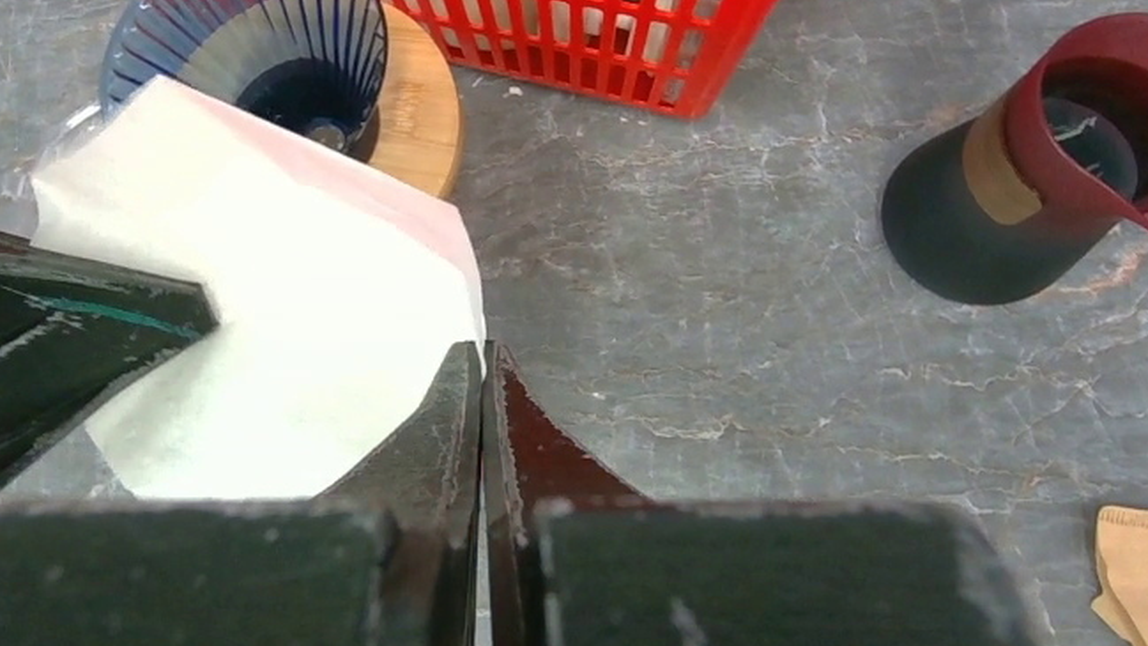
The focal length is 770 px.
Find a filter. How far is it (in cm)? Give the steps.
Pixel: (253, 22)
Endpoints: (123, 14), (387, 56)
Size in pixels = √((387 − 123)² + (56 − 14)²) = 267 px
Real size ≈ 8.7 cm
Depth = focal length × real size / size in pixels = 770 × 8.7 / 267 = 25.1 cm
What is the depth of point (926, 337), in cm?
37.8
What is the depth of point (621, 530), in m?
0.034
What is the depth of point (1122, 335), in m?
0.367
